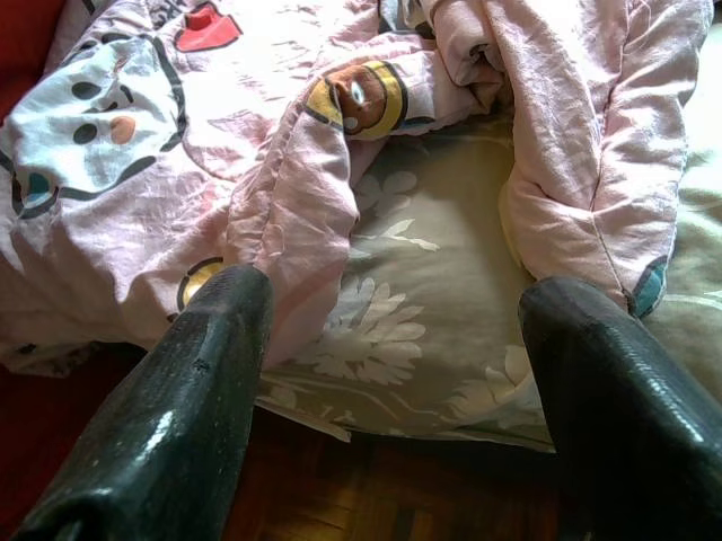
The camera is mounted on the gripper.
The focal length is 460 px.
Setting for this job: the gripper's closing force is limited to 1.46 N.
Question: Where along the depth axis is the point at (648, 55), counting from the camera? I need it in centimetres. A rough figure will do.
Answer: 27

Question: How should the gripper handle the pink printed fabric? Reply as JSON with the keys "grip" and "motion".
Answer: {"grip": "pinch a raised fold gently but firmly", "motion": "lift slowly so it does not snag or drag"}

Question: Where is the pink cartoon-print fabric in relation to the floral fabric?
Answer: The pink cartoon-print fabric is lying on top of the floral fabric.

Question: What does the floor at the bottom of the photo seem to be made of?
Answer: Wood

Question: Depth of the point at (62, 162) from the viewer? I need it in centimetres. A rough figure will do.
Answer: 37

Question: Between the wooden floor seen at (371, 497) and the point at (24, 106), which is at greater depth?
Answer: wooden floor seen at (371, 497)

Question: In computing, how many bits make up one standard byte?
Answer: Eight bits

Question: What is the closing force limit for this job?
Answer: 1.46 N

